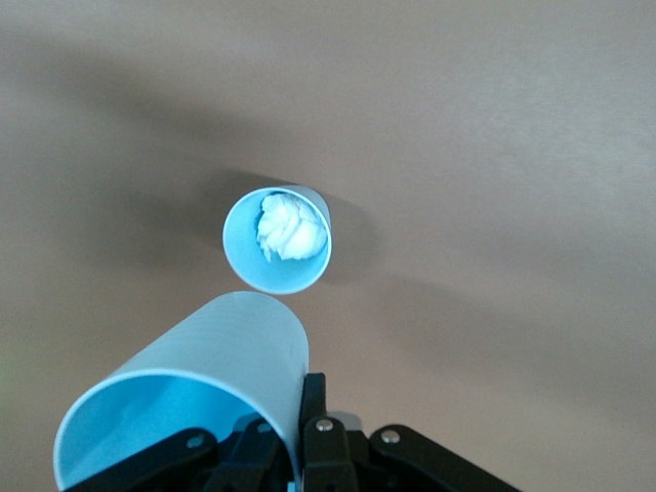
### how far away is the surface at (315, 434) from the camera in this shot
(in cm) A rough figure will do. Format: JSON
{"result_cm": 11}

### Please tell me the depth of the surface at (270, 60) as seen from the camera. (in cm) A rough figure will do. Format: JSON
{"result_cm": 31}

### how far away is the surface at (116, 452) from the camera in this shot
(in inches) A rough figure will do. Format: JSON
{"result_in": 6}

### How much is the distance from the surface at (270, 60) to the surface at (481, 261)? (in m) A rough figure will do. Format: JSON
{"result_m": 0.24}

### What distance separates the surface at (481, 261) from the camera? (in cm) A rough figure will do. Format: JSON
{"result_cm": 34}

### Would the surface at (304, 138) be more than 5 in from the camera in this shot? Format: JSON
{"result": true}

